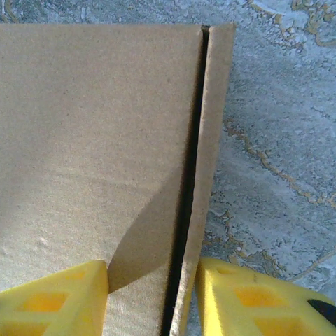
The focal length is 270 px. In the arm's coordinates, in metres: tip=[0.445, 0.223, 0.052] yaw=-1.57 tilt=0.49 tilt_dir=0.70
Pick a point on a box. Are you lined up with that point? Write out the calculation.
Box: at (63, 140)
Spot straight below the gripper: (161, 259)
Offset right in the picture ≈ -0.043 m
Offset up in the picture ≈ 0.046 m
Picture right, in the arm's axes = (cos(yaw), sin(yaw)) = (cos(-1.57), sin(-1.57)) = (0.001, -1.000)
Picture up, in the arm's axes = (-sin(yaw), cos(yaw)) = (1.000, 0.001)
Move = offset right × picture right + offset up × picture up = -0.043 × (0.001, -1.000) + 0.046 × (1.000, 0.001) = (0.046, 0.043) m
New position = tip + move = (0.445, 0.223) + (0.046, 0.043) = (0.491, 0.266) m
Distance to move = √(0.046² + 0.043²) = 0.063 m
Lined up (within 0.02 m)? 0.063 ≥ 0.02, so no
